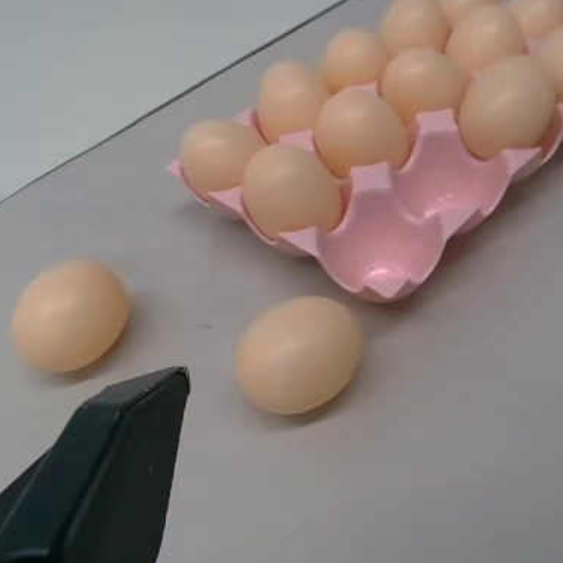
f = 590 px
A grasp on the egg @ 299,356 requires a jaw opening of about two inches.
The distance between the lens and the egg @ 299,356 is eight inches.
